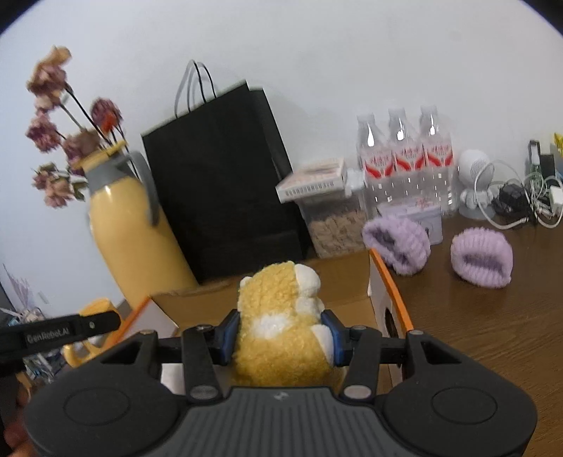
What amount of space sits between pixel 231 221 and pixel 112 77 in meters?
0.531

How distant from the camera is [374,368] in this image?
67mm

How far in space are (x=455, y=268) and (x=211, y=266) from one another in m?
0.433

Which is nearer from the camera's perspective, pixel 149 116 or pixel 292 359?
pixel 292 359

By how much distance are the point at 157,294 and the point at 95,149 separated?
12.27 inches

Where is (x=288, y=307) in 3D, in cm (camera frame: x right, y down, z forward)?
(0.3, 2.4, 11.6)

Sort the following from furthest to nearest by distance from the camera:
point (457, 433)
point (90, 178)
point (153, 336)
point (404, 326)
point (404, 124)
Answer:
point (404, 124)
point (90, 178)
point (404, 326)
point (153, 336)
point (457, 433)

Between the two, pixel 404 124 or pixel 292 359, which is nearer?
pixel 292 359

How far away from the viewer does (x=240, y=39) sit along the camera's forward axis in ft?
1.279

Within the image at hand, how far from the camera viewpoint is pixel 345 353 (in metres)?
0.092

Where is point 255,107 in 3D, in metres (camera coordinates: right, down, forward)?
(-0.040, -0.221, 0.352)

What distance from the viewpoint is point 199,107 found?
0.381 metres

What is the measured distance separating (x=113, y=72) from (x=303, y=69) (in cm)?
49.0

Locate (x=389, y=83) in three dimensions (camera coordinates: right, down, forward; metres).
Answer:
(0.203, -0.320, 0.386)

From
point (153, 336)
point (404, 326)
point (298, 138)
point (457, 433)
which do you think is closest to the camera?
point (457, 433)

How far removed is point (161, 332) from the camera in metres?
0.343

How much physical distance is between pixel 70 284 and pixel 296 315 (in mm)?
1242

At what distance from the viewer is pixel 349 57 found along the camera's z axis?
0.378m

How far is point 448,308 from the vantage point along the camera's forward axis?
0.254 m

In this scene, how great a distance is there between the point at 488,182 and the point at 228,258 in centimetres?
53.2

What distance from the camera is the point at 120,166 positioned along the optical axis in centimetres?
34.5

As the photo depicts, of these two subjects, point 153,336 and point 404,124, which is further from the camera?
point 404,124

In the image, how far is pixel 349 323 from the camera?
0.961 feet
